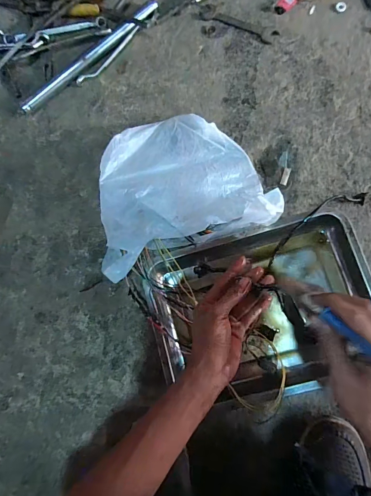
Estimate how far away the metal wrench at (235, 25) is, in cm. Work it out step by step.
Edges: (199, 13), (273, 36)
Real size across the line of sight ≈ 15.1 cm
Size in pixels = sqrt((273 - 199)^2 + (36 - 13)^2) = 77 px
Focal length ≈ 310 px
Depth = focal length * real size / size in pixels = 310 * 15.1 / 77 = 60.8 cm
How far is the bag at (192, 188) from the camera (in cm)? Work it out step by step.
Edges: (101, 265), (283, 196)
Real size across the line of sight ≈ 33.3 cm
Size in pixels = sqrt((283 - 101)^2 + (265 - 196)^2) = 195 px
Depth = focal length * real size / size in pixels = 310 * 33.3 / 195 = 52.9 cm
